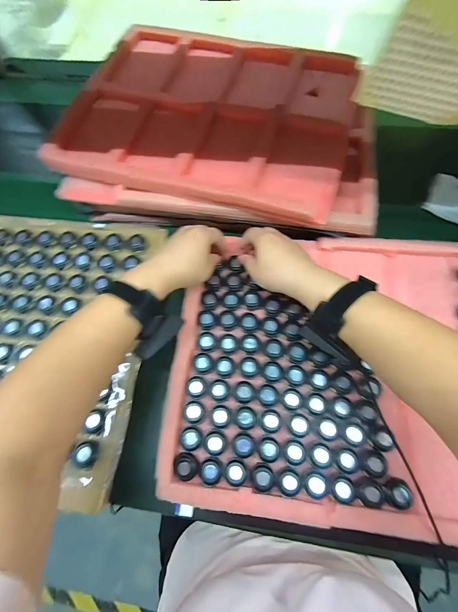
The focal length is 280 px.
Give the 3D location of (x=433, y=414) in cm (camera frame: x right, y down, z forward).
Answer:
(16.9, 8.9, 22.8)

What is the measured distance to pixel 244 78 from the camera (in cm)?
49.1

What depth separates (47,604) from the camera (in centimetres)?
90.8

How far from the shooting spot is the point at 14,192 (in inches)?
24.77

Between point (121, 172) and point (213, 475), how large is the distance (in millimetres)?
437

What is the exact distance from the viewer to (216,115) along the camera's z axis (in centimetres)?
44.8

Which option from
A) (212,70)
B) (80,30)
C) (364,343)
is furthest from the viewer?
(80,30)

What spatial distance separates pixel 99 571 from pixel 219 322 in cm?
108.4

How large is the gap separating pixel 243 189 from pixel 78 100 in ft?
1.128

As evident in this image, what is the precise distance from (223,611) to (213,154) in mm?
515

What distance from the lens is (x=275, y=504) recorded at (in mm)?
312

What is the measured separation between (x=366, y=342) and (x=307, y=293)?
0.076m

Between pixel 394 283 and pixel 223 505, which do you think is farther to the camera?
pixel 394 283

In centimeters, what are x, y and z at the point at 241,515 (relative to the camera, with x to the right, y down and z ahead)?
(1.4, 23.4, 31.0)

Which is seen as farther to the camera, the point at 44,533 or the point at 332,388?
the point at 332,388

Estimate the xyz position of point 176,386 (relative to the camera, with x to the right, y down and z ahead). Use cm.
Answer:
(-6.9, 10.5, 36.2)

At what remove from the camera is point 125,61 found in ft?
1.717

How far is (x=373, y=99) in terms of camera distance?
10.24 inches

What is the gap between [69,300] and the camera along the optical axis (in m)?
0.402

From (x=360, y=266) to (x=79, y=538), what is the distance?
1183mm

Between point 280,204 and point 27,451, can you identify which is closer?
point 27,451

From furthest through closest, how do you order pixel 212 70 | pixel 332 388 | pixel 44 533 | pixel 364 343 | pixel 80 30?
pixel 80 30, pixel 212 70, pixel 332 388, pixel 364 343, pixel 44 533

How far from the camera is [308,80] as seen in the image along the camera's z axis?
489mm
